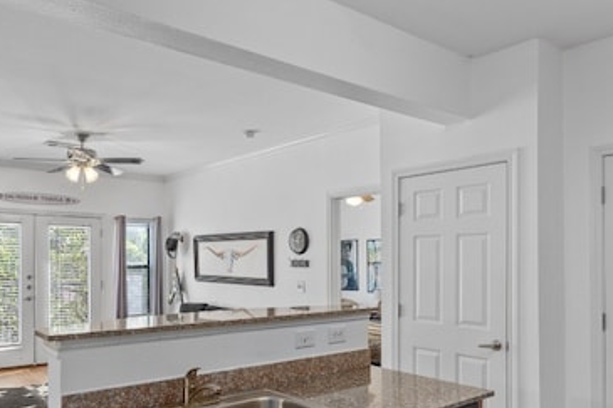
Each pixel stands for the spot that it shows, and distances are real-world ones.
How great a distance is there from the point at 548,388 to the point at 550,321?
393 millimetres

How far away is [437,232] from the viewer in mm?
3666

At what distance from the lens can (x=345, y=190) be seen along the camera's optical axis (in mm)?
5325

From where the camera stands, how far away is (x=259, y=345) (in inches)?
87.4

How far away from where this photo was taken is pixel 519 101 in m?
3.38

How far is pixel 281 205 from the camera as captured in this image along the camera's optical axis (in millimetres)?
6062

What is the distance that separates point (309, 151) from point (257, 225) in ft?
3.81

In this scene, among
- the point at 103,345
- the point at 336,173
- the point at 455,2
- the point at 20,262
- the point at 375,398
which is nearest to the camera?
the point at 103,345

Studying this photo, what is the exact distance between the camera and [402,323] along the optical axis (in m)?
3.81

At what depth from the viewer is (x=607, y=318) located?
3.26 m

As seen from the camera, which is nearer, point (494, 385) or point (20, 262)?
point (494, 385)

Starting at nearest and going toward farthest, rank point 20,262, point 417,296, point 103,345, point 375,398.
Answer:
point 103,345
point 375,398
point 417,296
point 20,262

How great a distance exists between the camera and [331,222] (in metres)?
5.48

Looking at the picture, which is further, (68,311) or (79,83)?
(68,311)

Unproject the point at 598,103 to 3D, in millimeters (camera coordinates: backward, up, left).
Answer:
(-3397, 563, -1677)

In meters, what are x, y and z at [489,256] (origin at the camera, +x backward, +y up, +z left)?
(-3.40, -0.34, -1.11)

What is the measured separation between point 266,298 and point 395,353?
2.60 metres

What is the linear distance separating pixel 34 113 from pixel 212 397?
3547mm

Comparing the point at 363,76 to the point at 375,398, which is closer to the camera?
the point at 375,398

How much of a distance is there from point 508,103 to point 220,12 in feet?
6.38

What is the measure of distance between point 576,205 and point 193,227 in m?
5.13

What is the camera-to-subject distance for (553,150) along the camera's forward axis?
3396mm

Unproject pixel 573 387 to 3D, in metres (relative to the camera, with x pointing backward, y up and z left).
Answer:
(-3.31, -1.12, -1.60)
